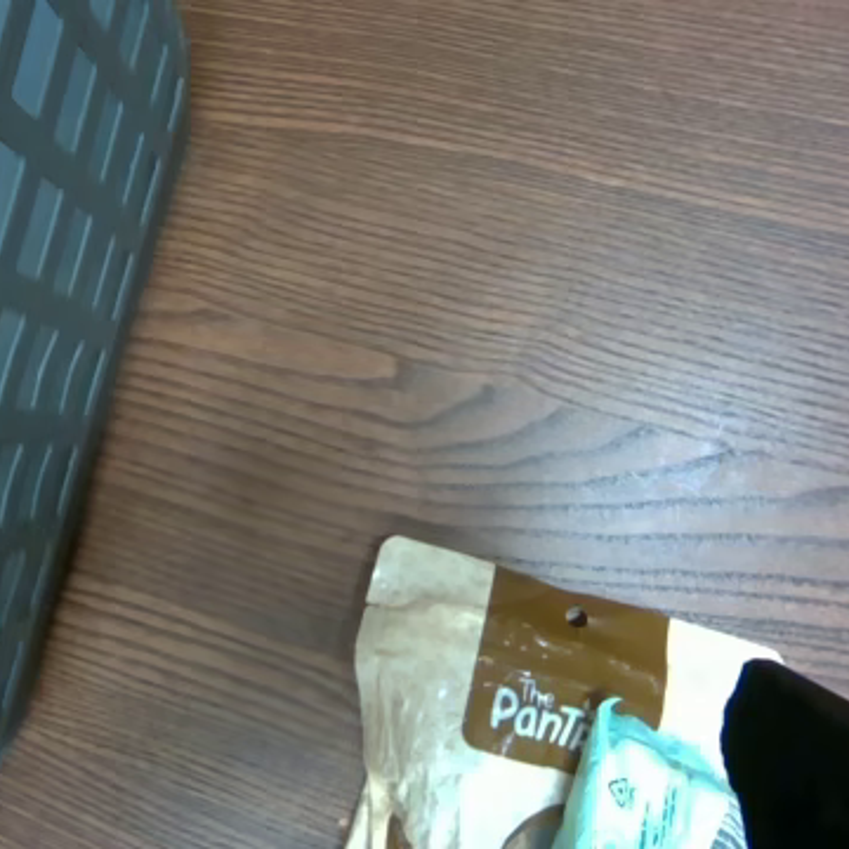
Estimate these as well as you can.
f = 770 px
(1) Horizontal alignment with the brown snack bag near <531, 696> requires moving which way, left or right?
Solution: Right
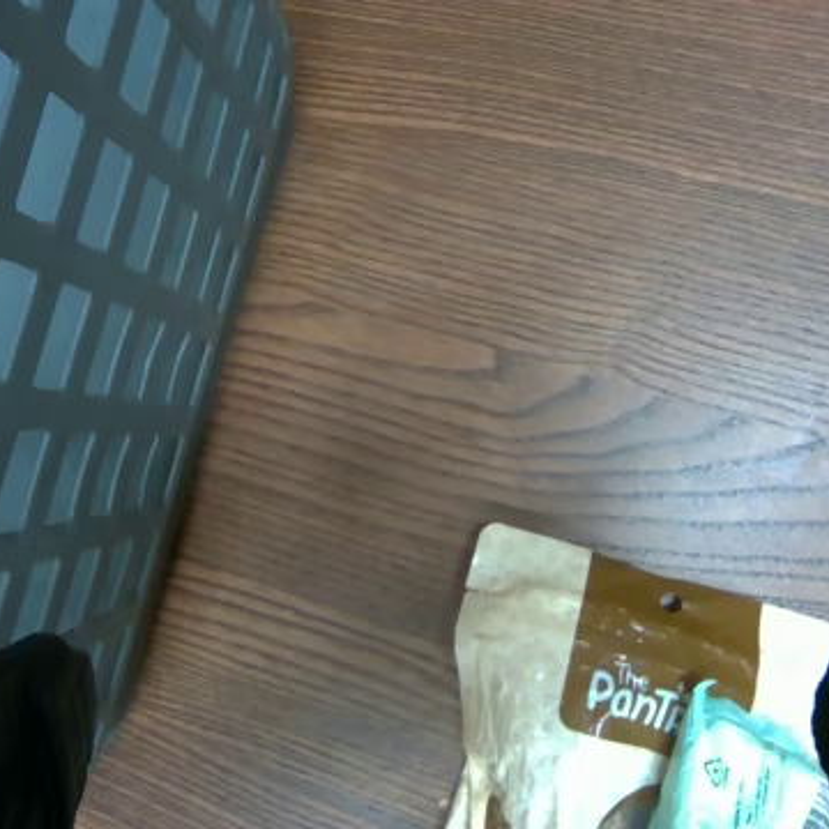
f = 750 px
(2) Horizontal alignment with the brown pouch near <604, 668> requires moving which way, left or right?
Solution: Right
